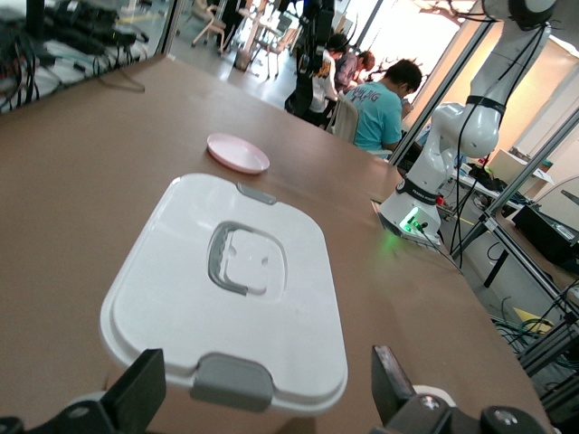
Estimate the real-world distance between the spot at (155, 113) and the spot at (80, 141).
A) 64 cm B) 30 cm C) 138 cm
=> B)
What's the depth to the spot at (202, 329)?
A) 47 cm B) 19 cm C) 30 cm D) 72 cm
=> C)
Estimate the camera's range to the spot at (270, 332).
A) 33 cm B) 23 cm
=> A)
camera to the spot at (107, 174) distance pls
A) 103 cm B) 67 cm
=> B)
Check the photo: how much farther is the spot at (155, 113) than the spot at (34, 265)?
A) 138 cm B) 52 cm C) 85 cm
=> B)
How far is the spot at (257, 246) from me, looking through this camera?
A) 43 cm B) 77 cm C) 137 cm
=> A)
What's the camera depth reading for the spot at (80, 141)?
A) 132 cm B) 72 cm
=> B)
